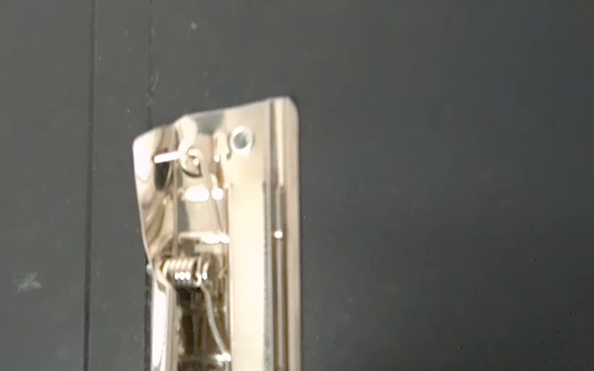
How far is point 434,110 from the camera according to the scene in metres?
0.100

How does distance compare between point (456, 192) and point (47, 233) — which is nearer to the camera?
point (456, 192)

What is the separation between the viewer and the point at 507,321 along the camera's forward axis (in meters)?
0.091

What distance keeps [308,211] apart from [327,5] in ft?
0.129

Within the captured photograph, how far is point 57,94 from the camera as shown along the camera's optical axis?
0.421ft

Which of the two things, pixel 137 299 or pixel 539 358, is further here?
pixel 137 299

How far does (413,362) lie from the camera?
93mm

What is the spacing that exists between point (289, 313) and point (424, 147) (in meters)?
0.038

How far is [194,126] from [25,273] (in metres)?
0.062

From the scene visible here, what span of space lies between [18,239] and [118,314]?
0.040m

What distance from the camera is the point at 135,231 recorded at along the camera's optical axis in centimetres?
11.4

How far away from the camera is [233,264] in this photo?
100 mm

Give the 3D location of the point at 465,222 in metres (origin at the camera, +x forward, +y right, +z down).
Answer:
(0.095, 0.028, 0.007)

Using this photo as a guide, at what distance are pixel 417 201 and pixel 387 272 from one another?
0.043 ft

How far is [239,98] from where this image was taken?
11.2cm

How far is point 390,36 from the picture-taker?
105 millimetres

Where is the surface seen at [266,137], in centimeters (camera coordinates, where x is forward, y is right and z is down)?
(10.6, -0.7, -0.9)

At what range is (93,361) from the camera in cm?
11.2

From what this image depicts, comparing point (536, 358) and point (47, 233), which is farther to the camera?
point (47, 233)

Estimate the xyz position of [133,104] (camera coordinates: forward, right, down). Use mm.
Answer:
(120, -41, -19)
